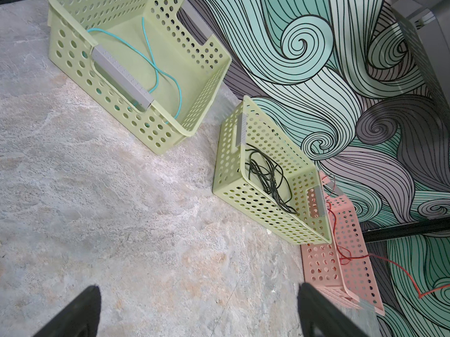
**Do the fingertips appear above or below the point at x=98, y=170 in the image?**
Below.

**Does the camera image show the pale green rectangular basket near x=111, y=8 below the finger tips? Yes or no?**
No.

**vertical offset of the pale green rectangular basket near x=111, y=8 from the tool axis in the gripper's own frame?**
Up by 162 mm.

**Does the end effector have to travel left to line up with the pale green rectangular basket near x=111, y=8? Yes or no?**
Yes.

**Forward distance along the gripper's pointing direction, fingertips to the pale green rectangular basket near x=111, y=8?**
Approx. 346 mm.

